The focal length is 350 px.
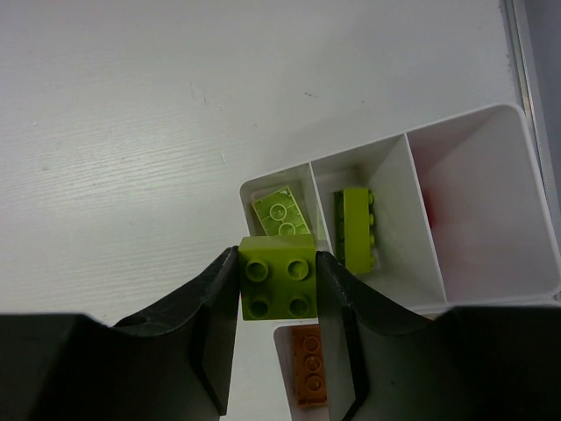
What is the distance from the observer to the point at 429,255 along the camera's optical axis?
0.18 meters

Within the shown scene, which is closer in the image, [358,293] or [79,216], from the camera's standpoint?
[358,293]

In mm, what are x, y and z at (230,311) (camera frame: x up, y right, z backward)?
(-35, -16, -118)

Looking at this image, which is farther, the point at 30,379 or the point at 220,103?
the point at 220,103

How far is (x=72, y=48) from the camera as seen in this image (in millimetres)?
293

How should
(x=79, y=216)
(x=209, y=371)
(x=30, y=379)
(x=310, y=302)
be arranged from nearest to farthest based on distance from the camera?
(x=30, y=379)
(x=209, y=371)
(x=310, y=302)
(x=79, y=216)

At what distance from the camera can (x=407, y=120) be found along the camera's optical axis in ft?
0.96

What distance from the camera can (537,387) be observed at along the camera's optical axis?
0.03m

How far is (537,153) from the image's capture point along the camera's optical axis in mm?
310

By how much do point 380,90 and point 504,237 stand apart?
0.16 m

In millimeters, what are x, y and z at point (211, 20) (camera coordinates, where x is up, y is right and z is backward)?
(162, -56, -294)

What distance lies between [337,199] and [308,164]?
80 millimetres

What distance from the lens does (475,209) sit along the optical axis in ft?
0.69

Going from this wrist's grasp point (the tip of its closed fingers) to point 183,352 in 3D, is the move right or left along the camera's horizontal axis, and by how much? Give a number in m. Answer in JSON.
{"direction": "left", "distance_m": 0.018}

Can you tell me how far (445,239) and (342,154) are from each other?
4.49 inches

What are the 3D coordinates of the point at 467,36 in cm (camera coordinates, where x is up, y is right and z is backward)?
(14.9, 16.4, -29.4)

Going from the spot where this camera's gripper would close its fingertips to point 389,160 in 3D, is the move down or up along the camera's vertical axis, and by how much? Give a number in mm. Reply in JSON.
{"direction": "up", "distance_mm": 50}

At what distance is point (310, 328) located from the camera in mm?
275

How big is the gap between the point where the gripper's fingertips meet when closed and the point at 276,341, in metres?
0.10

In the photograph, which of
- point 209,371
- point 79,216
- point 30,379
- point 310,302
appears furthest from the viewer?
point 79,216

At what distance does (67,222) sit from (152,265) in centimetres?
8.1

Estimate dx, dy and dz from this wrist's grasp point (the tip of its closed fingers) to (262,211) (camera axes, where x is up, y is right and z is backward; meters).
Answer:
(0.019, -0.012, -0.118)

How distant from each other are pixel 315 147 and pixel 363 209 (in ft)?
0.23

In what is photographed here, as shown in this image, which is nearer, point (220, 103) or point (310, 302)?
point (310, 302)

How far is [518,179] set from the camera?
0.17m

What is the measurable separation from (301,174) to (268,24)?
14.8cm

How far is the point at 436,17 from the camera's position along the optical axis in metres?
0.29
